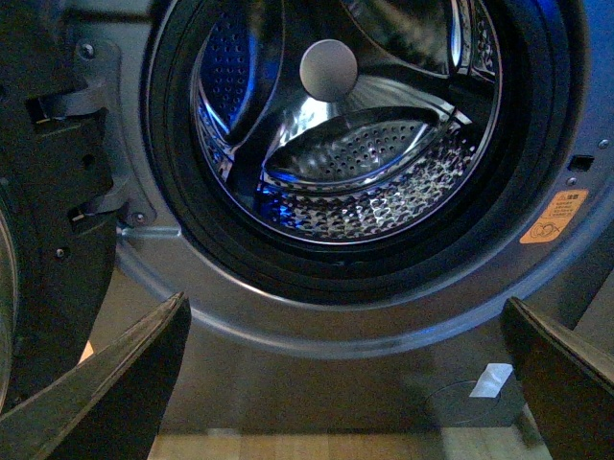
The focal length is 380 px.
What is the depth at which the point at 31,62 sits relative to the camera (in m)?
0.244

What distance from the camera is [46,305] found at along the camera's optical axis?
28.7 cm

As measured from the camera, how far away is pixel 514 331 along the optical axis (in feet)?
0.301

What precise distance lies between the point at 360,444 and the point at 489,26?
571mm

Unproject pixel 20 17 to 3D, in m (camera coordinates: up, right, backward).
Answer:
(0.137, -0.179, -0.239)

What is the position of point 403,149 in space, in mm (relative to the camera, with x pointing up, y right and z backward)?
(176, 196, -775)

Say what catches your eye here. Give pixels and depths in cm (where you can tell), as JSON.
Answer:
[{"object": "washing machine", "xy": [317, 335], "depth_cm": 46.2}, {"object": "perforated drum", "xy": [365, 181]}]

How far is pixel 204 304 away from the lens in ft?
1.407

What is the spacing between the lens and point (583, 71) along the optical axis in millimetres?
297

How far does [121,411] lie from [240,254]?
0.344 meters

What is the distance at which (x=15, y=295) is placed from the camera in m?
0.260

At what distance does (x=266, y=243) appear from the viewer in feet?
1.447

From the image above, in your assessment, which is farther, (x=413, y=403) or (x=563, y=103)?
(x=413, y=403)

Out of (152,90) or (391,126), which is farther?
(391,126)

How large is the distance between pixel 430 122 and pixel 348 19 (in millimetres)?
257

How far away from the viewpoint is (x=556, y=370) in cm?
7.8

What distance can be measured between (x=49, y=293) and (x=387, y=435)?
0.519 metres

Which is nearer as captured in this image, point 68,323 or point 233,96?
point 68,323
